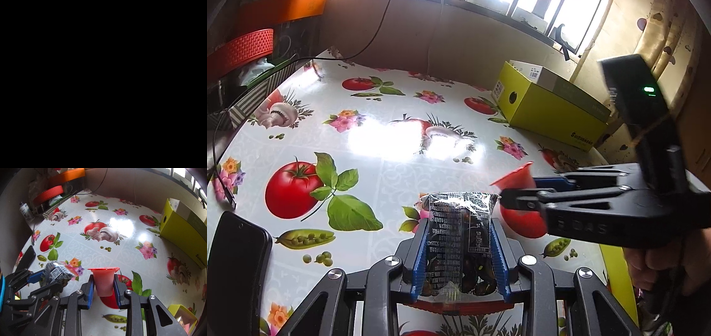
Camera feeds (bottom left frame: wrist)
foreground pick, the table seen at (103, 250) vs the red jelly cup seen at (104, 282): the red jelly cup
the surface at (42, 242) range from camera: 213 mm
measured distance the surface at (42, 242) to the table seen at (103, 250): 220 mm
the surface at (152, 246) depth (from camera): 177 mm
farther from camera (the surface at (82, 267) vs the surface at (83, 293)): the surface at (82, 267)
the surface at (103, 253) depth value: 176 mm
